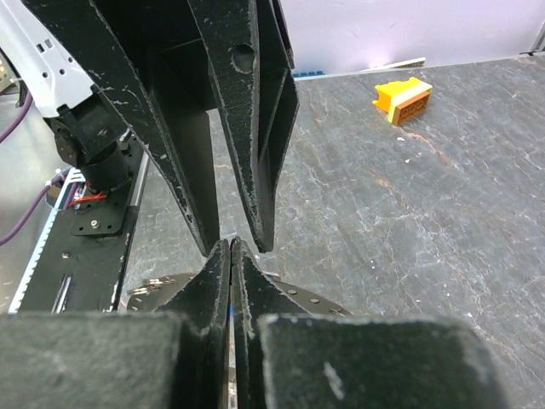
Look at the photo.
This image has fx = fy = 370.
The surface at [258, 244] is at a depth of 15.6 centimetres.
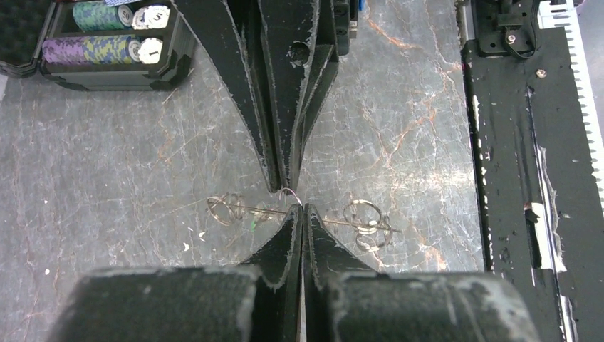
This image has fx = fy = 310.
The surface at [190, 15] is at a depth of 10.7 centimetres.
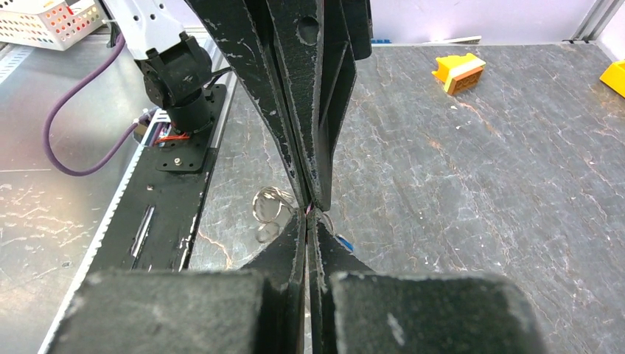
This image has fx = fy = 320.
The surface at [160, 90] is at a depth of 40.5 centimetres.
